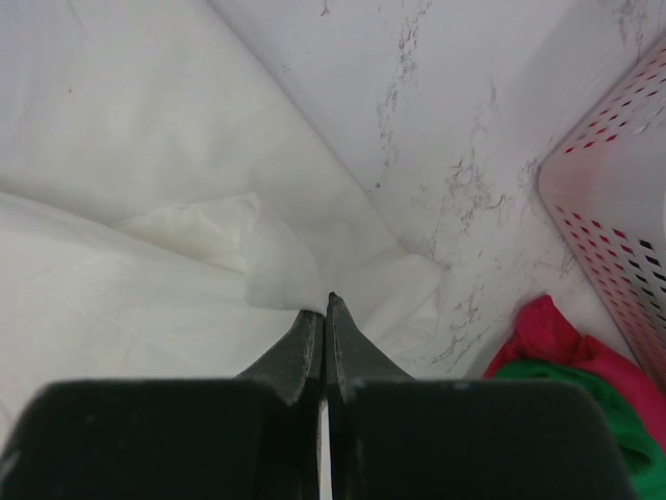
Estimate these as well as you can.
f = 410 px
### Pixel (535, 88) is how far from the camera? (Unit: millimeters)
231 mm

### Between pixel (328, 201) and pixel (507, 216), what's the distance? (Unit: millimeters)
113 mm

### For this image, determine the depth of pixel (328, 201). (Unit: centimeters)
20.3 cm

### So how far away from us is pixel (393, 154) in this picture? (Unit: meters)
0.210 m

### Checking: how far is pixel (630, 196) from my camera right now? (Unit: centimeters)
16.7 cm

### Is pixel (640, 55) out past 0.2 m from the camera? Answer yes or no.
yes

